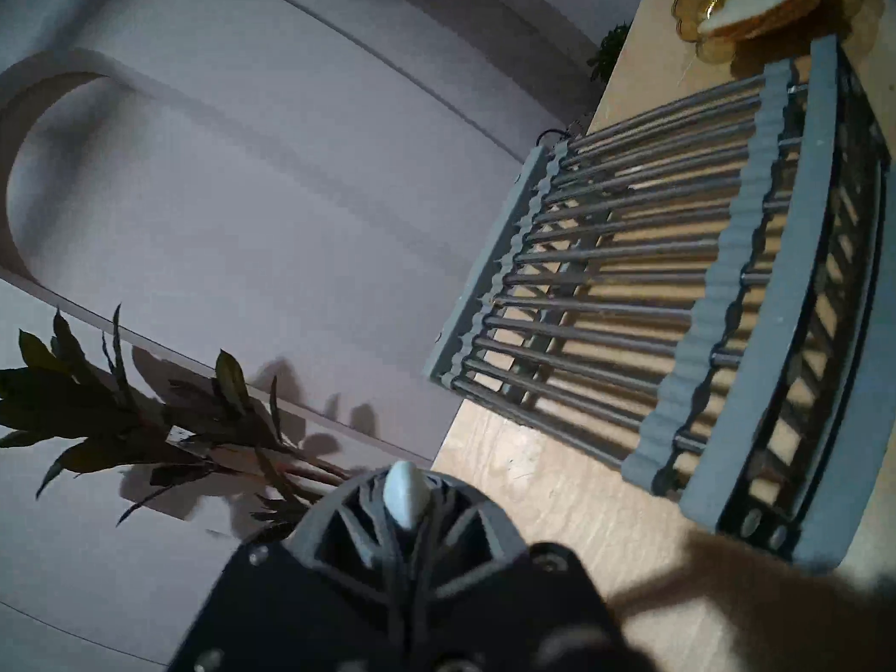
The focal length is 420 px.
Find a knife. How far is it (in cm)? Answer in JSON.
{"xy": [406, 491], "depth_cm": 10.3}
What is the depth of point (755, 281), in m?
0.136
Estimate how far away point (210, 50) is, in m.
1.229
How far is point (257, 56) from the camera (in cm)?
128.5
